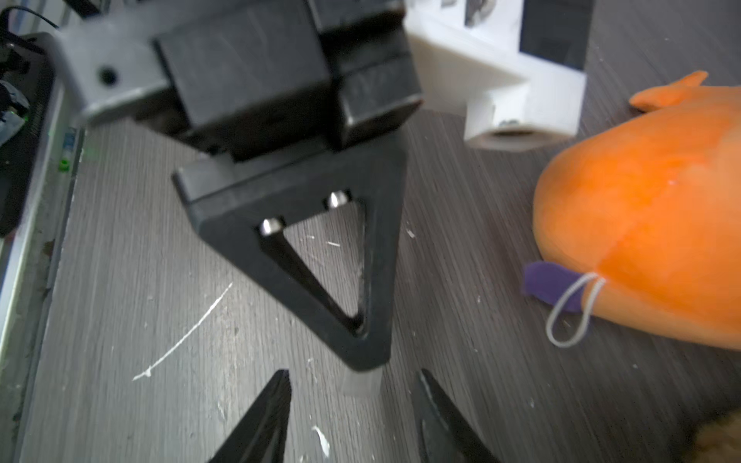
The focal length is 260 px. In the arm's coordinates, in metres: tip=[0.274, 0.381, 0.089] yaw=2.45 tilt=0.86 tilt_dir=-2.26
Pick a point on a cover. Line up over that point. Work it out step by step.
Cover: at (361, 386)
Spot straight below the gripper: (358, 381)
Offset right in the picture ≈ 0.001 m
Offset up in the picture ≈ -0.009 m
Picture right, in the arm's axes = (cos(yaw), sin(yaw)) = (cos(2.45), sin(2.45)) = (-0.770, 0.638)
Picture up, in the arm's axes = (-sin(yaw), cos(yaw)) = (-0.638, -0.770)
Move = offset right × picture right + offset up × picture up = 0.001 × (-0.770, 0.638) + (-0.009) × (-0.638, -0.770) = (0.005, 0.008) m
Goal = tip + move = (0.274, 0.381) + (0.005, 0.008) = (0.279, 0.389) m
Distance to move = √(0.005² + 0.008²) = 0.009 m
Lined up already (within 0.02 m)? 0.009 < 0.02, so yes
